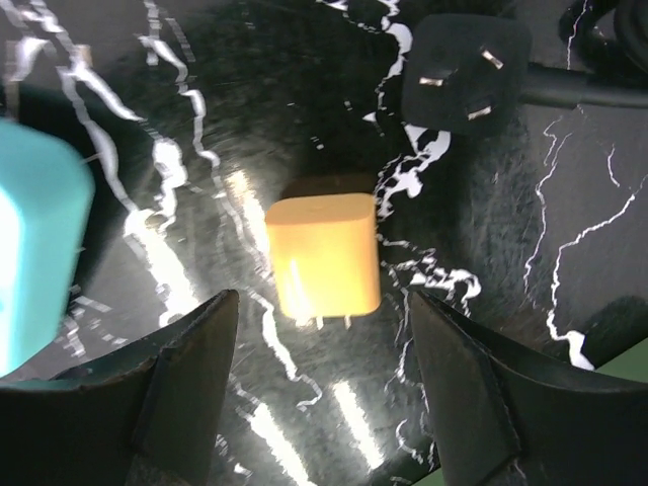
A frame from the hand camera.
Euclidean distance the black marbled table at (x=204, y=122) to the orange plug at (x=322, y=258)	71 mm.
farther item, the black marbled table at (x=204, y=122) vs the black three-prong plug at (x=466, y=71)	The black marbled table.
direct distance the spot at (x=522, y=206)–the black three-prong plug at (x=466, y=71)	65 mm.
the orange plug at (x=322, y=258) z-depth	147 mm.
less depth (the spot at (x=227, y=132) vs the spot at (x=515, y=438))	The spot at (x=515, y=438).
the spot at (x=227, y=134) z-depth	157 mm.
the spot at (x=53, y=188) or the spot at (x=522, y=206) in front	The spot at (x=53, y=188).
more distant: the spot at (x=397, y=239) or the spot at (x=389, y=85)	The spot at (x=397, y=239).
